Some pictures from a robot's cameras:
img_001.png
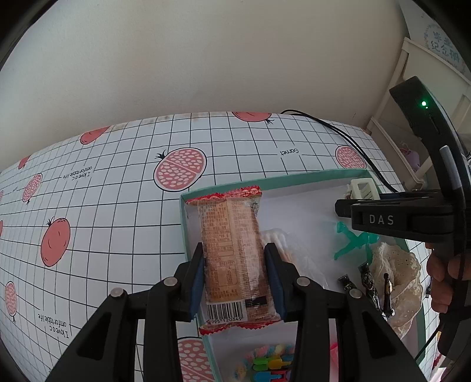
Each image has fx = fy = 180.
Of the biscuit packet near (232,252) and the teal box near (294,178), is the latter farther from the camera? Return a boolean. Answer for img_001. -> true
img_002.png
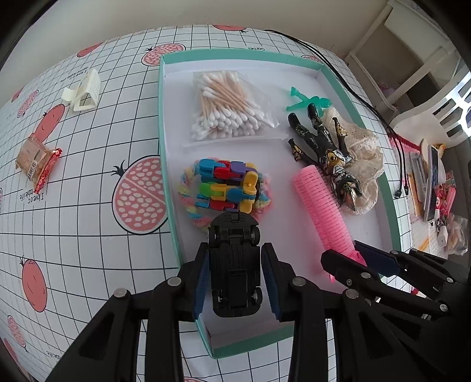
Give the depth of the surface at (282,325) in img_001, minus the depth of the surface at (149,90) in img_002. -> -4.3 cm
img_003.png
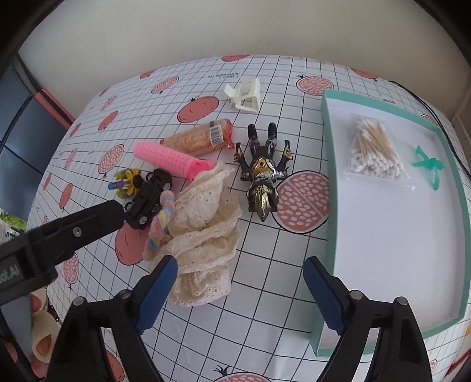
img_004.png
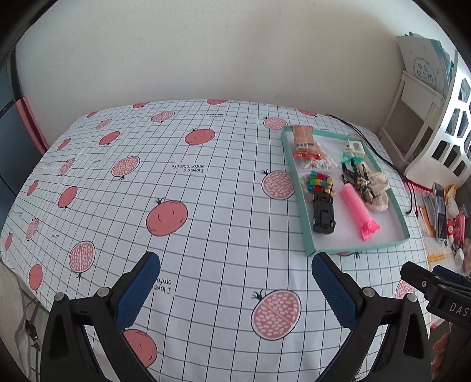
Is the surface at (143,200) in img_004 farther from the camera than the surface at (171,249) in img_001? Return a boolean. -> true
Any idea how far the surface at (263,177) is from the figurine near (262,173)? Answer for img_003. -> 0.7 cm
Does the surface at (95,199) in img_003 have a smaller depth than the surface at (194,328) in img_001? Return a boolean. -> false
